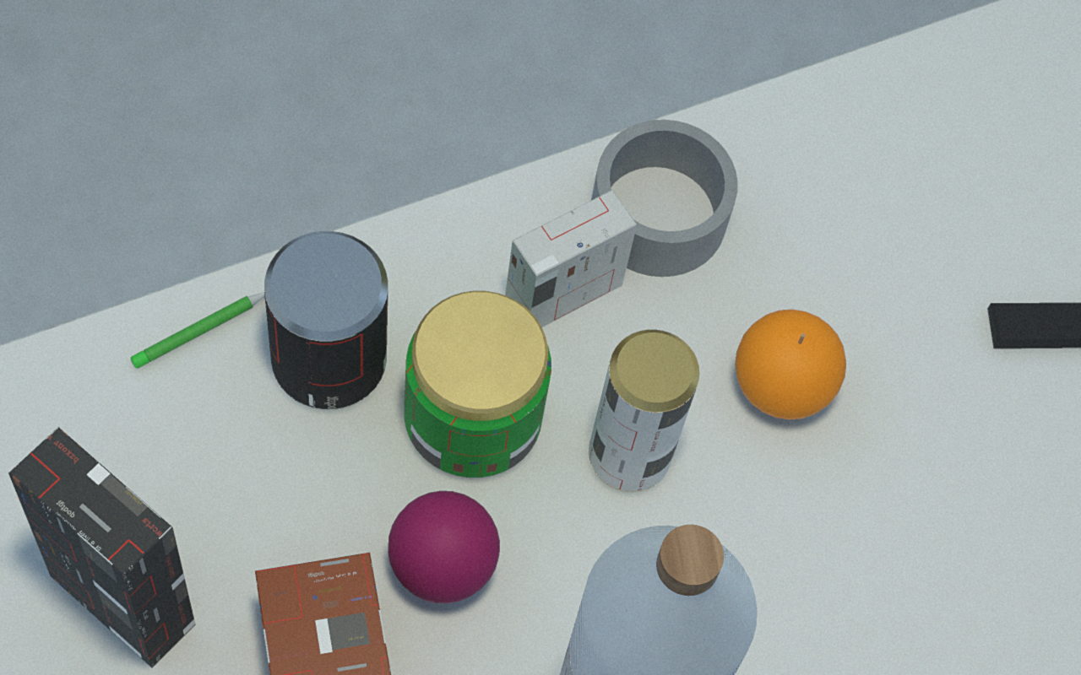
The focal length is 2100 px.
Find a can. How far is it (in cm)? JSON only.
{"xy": [643, 409], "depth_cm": 121.0}
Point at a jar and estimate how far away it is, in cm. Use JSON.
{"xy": [476, 384], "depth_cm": 124.1}
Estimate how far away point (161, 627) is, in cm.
121.7
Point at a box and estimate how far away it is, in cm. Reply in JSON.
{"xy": [105, 546], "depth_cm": 110.9}
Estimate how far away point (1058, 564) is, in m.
1.328
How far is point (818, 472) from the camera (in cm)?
134.3
